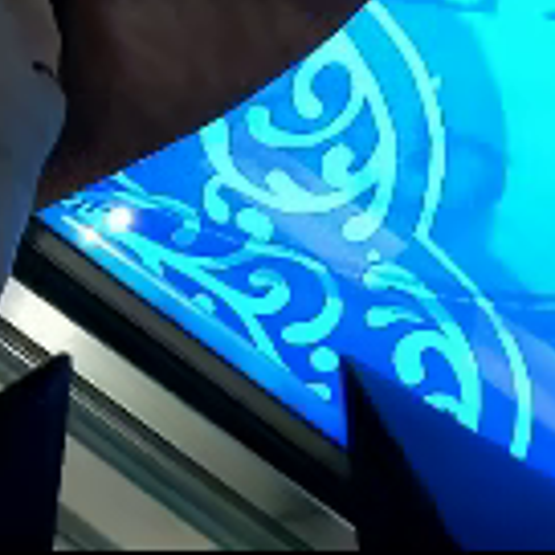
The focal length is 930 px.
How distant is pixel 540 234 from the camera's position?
1.333ft

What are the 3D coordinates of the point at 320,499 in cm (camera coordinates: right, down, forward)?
(2.1, 11.0, 46.9)

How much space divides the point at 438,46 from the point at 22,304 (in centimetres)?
23.9

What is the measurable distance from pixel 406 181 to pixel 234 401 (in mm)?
141

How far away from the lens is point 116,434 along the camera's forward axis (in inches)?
18.89

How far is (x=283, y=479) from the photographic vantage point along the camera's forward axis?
46.8 centimetres

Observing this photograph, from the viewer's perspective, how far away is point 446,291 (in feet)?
1.391

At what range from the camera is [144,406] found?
474 mm

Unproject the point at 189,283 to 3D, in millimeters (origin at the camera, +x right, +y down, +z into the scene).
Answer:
(-42, 3, 451)

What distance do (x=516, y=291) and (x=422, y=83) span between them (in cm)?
9.9

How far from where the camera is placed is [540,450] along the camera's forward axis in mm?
442

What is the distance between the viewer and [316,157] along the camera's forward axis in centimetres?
41.4

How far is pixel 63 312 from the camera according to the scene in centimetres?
46.9

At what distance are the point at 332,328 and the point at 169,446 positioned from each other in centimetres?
11.0

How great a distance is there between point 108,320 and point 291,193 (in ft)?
0.388

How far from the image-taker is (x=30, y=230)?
1.519 feet

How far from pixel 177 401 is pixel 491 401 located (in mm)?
150

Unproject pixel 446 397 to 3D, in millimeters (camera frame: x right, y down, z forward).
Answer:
(77, 55, 442)
